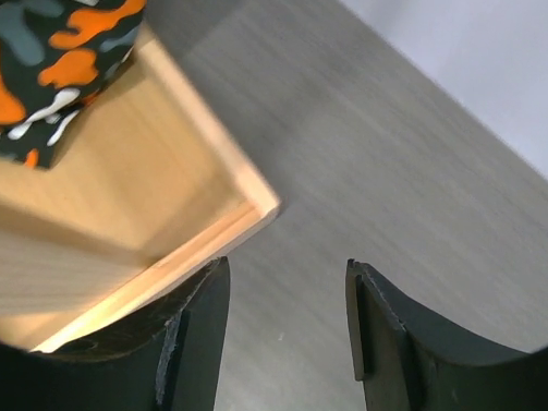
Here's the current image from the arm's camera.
Operator: Between the surface at 538,170 and the surface at 365,346, which is at greater depth?
Robot: Seen from the camera, of the surface at 538,170 and the surface at 365,346 the further one is the surface at 538,170.
Operator: Between the surface at 471,339 and the surface at 243,0, which is at greater depth?
Robot: Seen from the camera, of the surface at 471,339 and the surface at 243,0 the further one is the surface at 243,0.
Operator: What's the camera's distance to the surface at 396,135?
Robot: The surface at 396,135 lies at roughly 37.7 cm from the camera.
Operator: Say the depth of the surface at 451,14.
Robot: The surface at 451,14 has a depth from the camera of 33.0 cm.
